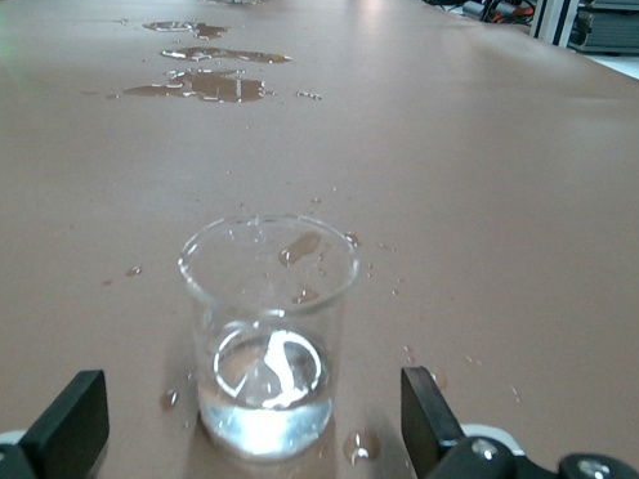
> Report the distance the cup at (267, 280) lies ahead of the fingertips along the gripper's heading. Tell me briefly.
Looks like 7.0 cm.
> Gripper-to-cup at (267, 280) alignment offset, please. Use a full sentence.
Move 0.1 cm right and 1.1 cm up to align with the cup at (267, 280).
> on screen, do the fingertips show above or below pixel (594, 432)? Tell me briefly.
The fingertips appear above pixel (594, 432) in the photo.
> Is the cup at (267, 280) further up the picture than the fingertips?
Yes.
